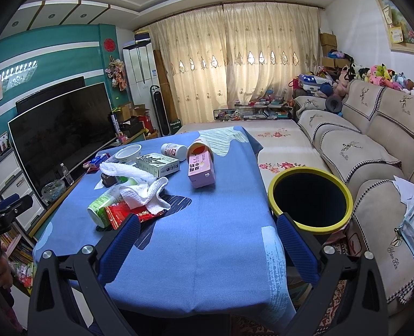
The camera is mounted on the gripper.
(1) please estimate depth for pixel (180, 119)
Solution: 3.19 m
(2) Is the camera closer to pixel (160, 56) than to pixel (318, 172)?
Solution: no
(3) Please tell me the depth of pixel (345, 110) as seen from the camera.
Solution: 1.43 m
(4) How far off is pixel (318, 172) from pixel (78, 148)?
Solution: 2.19 m
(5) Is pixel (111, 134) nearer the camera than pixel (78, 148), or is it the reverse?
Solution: pixel (78, 148)
